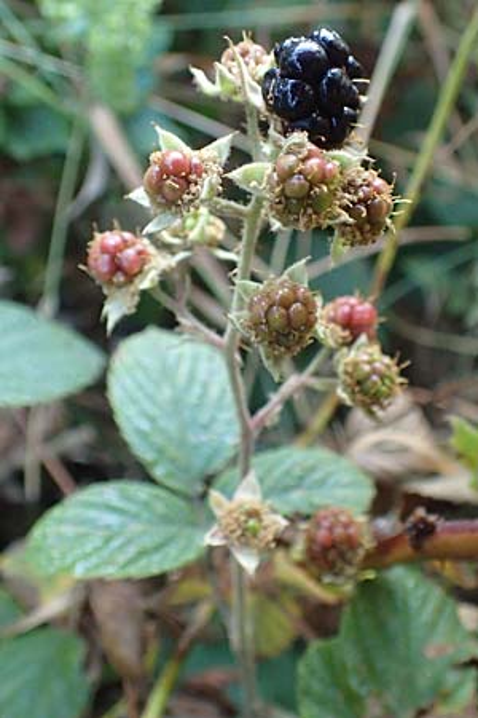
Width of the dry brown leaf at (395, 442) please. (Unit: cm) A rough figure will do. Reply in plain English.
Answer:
Approximately 2 cm.
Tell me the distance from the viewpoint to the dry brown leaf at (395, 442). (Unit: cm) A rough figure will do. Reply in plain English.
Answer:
That's 37 cm.
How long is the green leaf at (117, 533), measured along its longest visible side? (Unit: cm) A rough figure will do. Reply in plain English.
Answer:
Maybe 3 cm.
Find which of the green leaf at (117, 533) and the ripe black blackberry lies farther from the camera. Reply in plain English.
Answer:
The green leaf, it's more distant.
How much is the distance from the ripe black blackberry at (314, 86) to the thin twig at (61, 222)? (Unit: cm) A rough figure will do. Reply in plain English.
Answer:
Just about 18 cm.
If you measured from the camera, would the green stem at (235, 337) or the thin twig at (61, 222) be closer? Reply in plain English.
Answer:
The green stem, by the look of it.
